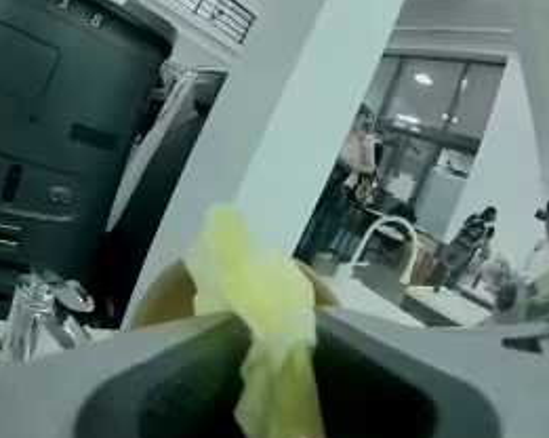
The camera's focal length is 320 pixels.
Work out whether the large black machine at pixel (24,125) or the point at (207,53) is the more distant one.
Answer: point at (207,53)
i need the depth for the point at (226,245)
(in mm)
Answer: 111
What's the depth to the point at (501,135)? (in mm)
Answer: 4215
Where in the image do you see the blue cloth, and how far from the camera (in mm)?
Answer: not in the image
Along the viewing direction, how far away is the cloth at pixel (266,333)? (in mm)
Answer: 106
